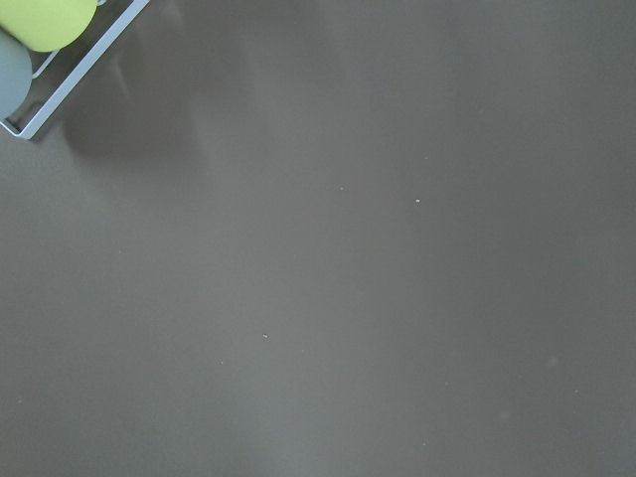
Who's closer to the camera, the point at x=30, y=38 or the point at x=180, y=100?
The point at x=30, y=38 is closer.

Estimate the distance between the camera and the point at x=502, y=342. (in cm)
Roughly 40.9 centimetres.

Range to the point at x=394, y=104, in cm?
Approximately 40.8 centimetres.

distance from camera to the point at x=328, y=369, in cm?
Roughly 41.3 centimetres.

